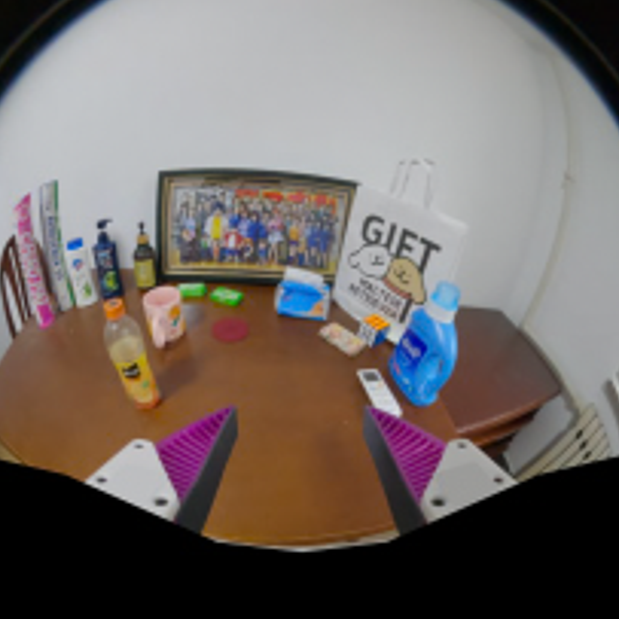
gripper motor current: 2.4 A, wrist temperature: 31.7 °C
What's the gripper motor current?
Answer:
2.4 A
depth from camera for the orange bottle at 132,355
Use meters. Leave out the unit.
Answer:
0.325
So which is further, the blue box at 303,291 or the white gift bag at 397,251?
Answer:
blue box
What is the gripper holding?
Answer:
Nothing, it's empty
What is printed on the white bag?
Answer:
It has the word "GIFT" above two cartoon dogs, with smaller text below.
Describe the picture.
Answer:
An open gripper with purple-lined fingers faces a wooden table holding bottles, a pink mug, a framed group photo, a gift bag and other household items.
